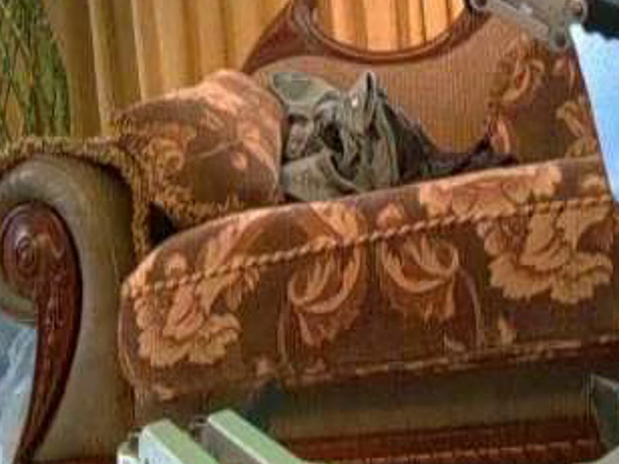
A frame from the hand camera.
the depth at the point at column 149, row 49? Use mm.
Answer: 2909 mm.
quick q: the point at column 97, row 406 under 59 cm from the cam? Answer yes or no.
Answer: No.
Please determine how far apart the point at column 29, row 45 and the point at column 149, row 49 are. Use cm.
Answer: 69.8 cm.
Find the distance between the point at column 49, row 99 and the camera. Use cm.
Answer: 237.2 cm.
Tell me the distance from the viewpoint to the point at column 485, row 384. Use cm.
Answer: 107.8 cm.
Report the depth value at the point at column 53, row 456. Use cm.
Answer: 133.9 cm.
